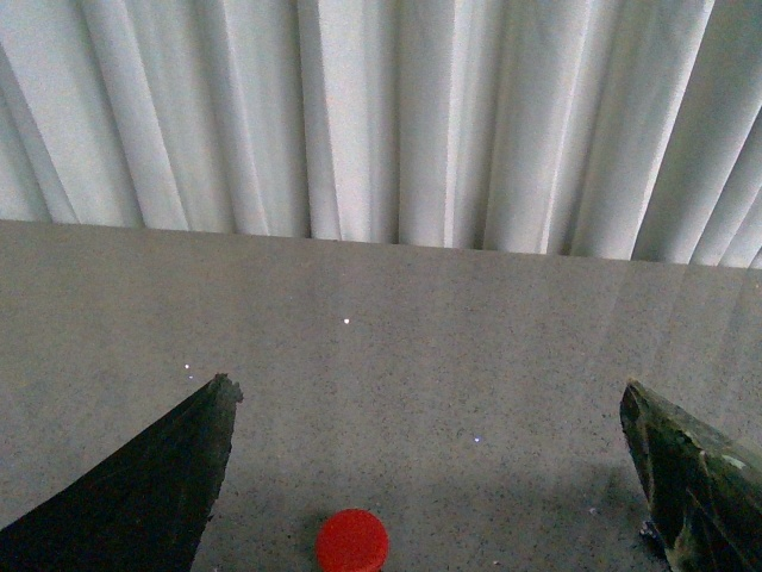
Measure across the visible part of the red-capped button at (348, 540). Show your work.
Actual span ≈ 3.7 cm
Endpoints: (316, 540), (388, 540)
Apparent span = 388 − 316 = 72 px
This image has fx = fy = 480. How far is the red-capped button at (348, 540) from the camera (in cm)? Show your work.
Distance = focal length × actual span / apparent span = 480 × 3.7 / 72 = 24.7 cm
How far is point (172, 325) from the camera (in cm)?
53.3
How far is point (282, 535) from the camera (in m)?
0.320
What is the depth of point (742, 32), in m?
0.506
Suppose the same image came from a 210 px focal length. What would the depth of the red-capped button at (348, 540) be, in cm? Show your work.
Distance = focal length × actual span / apparent span = 210 × 3.7 / 72 = 10.8 cm
